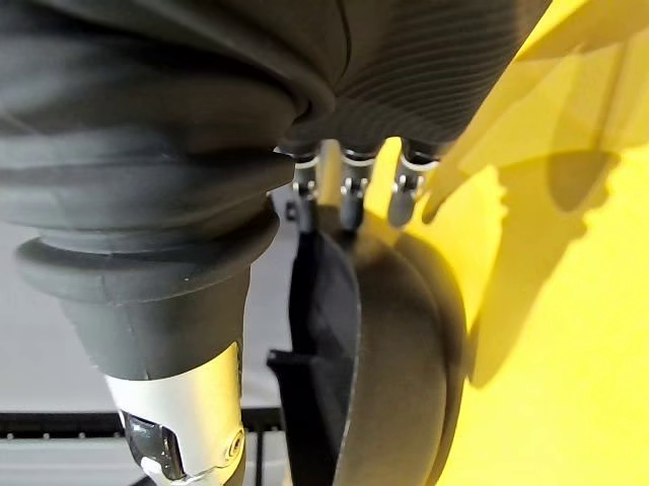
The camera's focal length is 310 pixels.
How far would I have to move to get from the spot at (205, 111) to the spot at (609, 228) in a straight line?
(A) 7.1 cm (B) 4.3 cm (C) 11.7 cm (D) 2.6 cm
C

At what distance from the camera does the spot at (443, 47) appear?
(A) 6.2 cm (B) 11.8 cm (C) 3.2 cm
A

Under 3.3 cm from the camera, the spot at (205, 111)?
(A) Yes (B) No
B

camera to the spot at (609, 228) distance pls
(A) 9.4 cm (B) 17.6 cm (C) 33.0 cm (D) 62.1 cm
A

